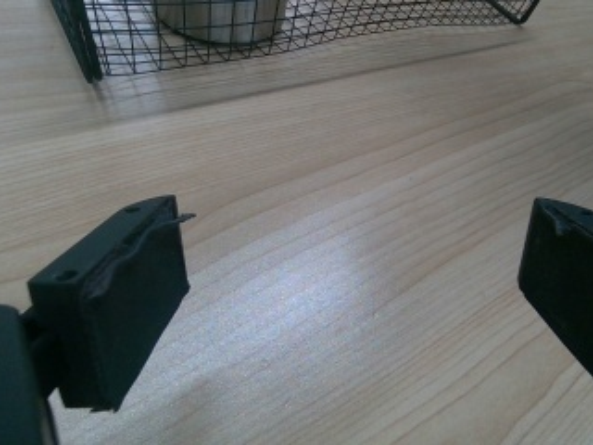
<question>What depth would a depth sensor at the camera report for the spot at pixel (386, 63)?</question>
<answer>27.8 centimetres</answer>
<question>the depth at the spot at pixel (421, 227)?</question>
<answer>20.0 centimetres</answer>
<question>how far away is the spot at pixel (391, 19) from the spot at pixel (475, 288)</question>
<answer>22.4 centimetres</answer>
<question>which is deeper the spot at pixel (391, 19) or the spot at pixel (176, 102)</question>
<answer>the spot at pixel (391, 19)</answer>
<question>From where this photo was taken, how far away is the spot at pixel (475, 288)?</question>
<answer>18.4 centimetres</answer>
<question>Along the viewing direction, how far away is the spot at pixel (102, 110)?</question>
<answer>20.9 centimetres</answer>
